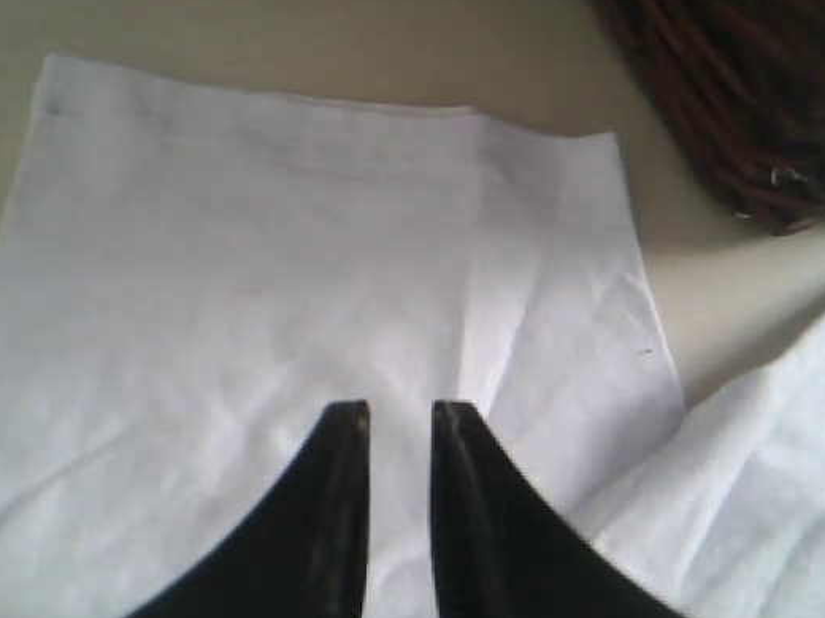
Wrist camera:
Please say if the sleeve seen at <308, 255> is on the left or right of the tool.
Left.

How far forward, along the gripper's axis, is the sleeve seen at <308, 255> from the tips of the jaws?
Around 4.0 inches.

